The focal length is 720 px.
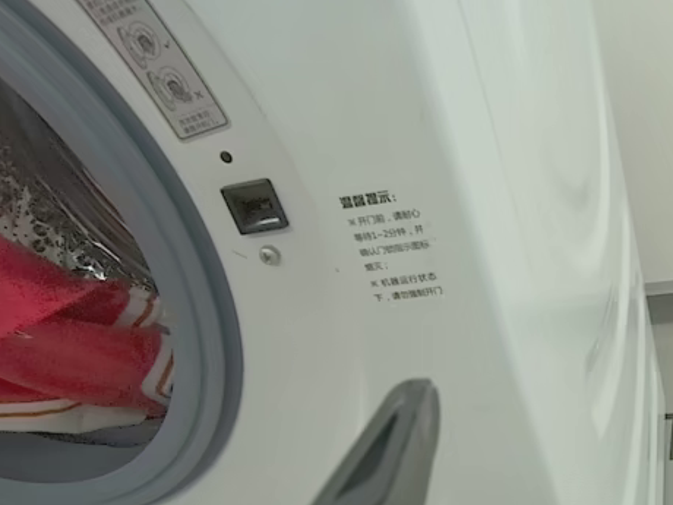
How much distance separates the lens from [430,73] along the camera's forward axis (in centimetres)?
23.3

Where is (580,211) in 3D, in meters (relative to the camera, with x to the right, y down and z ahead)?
(0.140, -0.025, 0.411)

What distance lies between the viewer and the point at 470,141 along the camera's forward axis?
0.25 metres

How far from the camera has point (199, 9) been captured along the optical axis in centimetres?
24.9

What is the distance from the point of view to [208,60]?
0.884ft

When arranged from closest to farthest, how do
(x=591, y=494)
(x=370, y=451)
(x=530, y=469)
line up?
(x=370, y=451) → (x=530, y=469) → (x=591, y=494)

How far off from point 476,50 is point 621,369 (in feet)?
0.95

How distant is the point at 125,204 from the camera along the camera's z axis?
31.0cm

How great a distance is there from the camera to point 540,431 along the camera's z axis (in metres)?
0.28

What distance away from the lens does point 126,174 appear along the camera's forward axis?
0.30 m

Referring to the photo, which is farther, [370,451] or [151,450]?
[151,450]

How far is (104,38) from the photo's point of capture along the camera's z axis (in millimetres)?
284

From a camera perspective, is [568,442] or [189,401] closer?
[568,442]

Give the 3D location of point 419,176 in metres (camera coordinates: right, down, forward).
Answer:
(0.027, -0.025, 0.246)

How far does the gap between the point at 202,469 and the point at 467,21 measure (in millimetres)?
250

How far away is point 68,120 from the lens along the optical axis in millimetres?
301

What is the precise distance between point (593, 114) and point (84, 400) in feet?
1.17

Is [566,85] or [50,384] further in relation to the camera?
[566,85]

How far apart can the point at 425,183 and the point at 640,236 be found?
2.131ft

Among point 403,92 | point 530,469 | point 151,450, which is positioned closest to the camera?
point 403,92

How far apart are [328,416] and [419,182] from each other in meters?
0.13

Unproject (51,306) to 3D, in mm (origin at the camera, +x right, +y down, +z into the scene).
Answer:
(-115, 24, 344)

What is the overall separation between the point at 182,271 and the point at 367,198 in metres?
0.10
